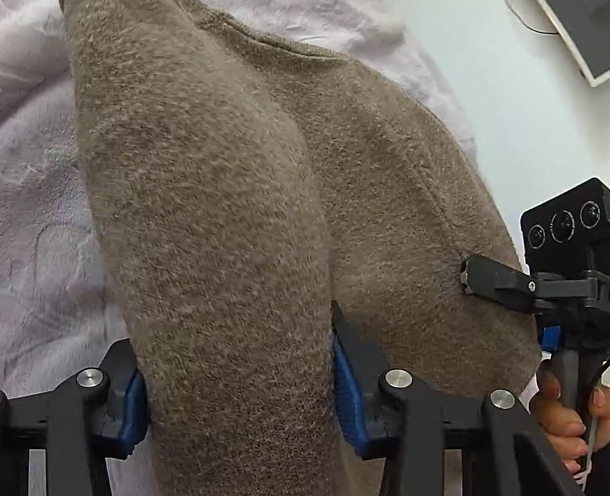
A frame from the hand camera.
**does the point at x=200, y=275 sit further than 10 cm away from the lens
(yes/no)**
No.

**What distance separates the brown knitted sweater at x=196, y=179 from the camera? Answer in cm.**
Around 8.9 cm.

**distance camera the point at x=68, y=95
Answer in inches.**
About 5.0 in.

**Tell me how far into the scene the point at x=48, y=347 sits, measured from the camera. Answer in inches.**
Around 4.2 in.

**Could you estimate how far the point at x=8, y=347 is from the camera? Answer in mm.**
It's roughly 96 mm from the lens.

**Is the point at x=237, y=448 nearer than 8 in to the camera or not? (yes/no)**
Yes.

